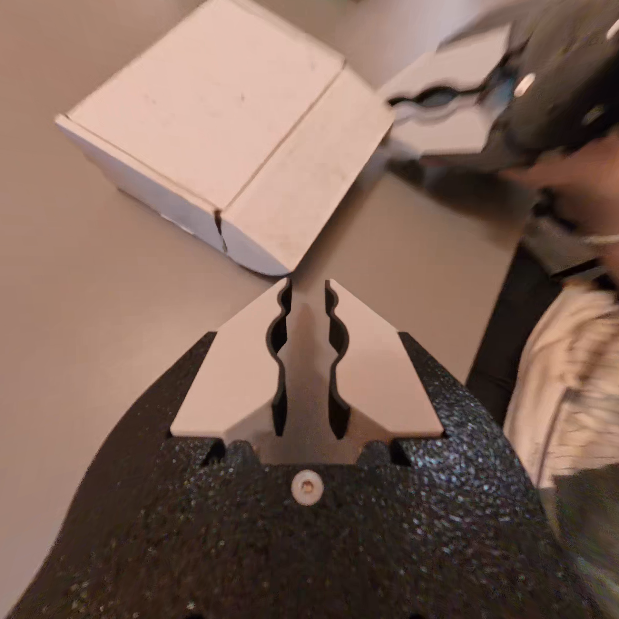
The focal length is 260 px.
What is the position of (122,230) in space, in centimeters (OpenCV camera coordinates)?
(-13.6, -5.7, 18.9)

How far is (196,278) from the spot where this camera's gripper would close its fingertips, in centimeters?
9.0

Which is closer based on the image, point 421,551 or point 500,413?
point 421,551

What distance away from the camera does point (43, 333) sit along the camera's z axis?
165 mm

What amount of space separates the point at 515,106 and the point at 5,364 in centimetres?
35.4

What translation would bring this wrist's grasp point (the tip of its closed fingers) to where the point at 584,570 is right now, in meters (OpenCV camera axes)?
(0.184, 0.189, 0.021)

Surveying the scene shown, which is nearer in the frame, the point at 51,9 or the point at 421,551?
the point at 421,551

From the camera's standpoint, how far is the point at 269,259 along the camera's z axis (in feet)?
0.517

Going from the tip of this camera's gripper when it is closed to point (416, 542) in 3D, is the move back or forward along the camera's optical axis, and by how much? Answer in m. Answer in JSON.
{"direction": "back", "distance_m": 0.109}

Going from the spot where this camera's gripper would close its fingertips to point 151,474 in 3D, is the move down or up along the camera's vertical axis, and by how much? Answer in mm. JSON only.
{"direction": "down", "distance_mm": 50}

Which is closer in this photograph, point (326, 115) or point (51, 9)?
point (326, 115)

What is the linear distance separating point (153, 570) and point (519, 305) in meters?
0.343

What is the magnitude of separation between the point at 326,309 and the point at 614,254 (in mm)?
291

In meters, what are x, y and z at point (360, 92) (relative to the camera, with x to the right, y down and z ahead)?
(0.037, -0.156, 0.187)

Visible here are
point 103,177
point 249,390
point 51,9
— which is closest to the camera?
point 249,390

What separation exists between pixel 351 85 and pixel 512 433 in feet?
1.007

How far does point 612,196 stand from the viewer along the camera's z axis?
195mm

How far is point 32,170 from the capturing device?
0.191m

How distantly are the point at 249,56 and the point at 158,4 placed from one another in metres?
0.176

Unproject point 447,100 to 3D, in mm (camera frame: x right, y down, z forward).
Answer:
(106, -161, 200)

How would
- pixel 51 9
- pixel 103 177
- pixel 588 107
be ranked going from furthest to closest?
1. pixel 51 9
2. pixel 103 177
3. pixel 588 107

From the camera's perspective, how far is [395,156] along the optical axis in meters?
0.242

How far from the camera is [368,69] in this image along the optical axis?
265 millimetres

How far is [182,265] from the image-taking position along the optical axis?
189mm

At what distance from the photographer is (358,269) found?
0.682ft

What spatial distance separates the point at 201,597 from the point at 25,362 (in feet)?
0.658

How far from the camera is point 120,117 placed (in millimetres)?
152
